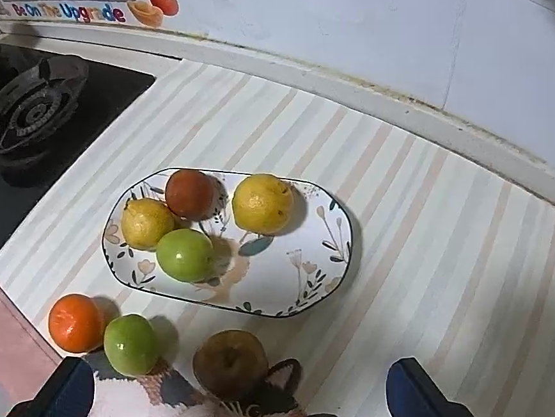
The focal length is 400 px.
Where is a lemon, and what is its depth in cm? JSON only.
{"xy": [264, 200], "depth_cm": 37.9}
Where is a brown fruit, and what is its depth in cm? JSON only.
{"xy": [189, 195], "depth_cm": 41.2}
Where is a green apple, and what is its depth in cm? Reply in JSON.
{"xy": [185, 249], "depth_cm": 38.1}
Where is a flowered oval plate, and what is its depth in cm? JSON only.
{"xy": [278, 275], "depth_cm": 40.2}
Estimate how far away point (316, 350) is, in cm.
36.8
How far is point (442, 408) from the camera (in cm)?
8.2
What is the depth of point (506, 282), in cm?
35.5
